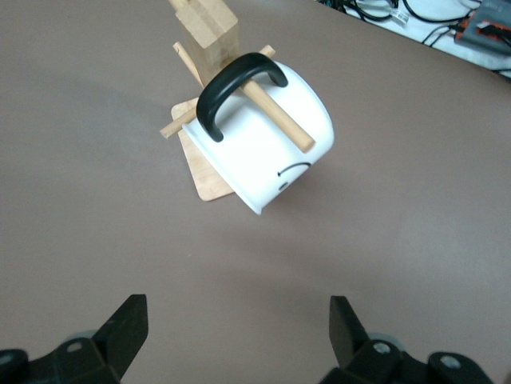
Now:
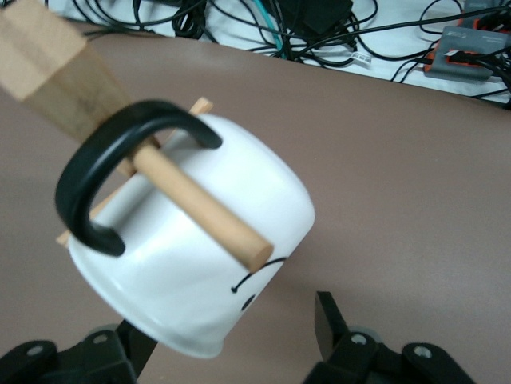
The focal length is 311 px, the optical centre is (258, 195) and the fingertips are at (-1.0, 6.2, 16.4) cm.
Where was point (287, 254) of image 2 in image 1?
[310, 161]
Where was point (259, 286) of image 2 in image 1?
[291, 176]
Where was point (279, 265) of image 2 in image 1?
[305, 168]
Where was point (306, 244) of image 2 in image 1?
[317, 175]
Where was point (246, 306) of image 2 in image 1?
[281, 188]
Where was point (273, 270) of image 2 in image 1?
[301, 169]
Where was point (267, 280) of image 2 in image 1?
[295, 175]
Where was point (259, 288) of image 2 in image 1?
[291, 178]
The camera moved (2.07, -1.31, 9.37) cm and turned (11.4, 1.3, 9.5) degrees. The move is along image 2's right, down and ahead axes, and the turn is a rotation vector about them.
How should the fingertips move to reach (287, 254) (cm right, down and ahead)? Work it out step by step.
Match in image 1: (310, 161)
Lens distortion: small
Corrected for the turn = (310, 161) rotated by (-11.4, -1.3, -9.5) degrees = (301, 215)
Shift in y = 215 - 254 = -39 px
Pixels from centre = 215 - 195 = 20 px
Depth = (focal length · move down - pixels from centre · move ahead) / shift = (311 · (-1.31) - 20 · 9.37) / (-39) = (-407.41 - 187.4) / (-39) = -594.81 / (-39) = 15.3 cm
Right of the camera = (x - centre x) · depth / focal length = (287 - 258) · 15.3 / 311 = 1.4 cm
Down from the camera = (y - centre y) · depth / focal length = (254 - 195) · 15.3 / 311 = 2.9 cm
From the fingertips = (right, down, depth) - fingertips = (1.4, 2.9, 15.3) - (-1.0, 6.2, 16.4) = (2.4, -3.3, -1.1) cm
Between the fingers? no
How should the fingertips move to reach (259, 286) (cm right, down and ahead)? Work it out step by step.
Match in image 1: (291, 176)
Lens distortion: small
Corrected for the turn = (291, 176) rotated by (-11.4, -1.3, -9.5) degrees = (286, 233)
Shift in y = 233 - 286 = -53 px
Pixels from centre = 233 - 195 = 38 px
Depth = (focal length · move down - pixels from centre · move ahead) / shift = (311 · (-1.31) - 38 · 9.37) / (-53) = (-407.41 - 356.06) / (-53) = -763.47 / (-53) = 14.4 cm
Right of the camera = (x - centre x) · depth / focal length = (259 - 258) · 14.4 / 311 = 0.0 cm
Down from the camera = (y - centre y) · depth / focal length = (286 - 195) · 14.4 / 311 = 4.2 cm
From the fingertips = (right, down, depth) - fingertips = (0.0, 4.2, 14.4) - (-1.0, 6.2, 16.4) = (1.0, -2.0, -2.0) cm
Between the fingers? no
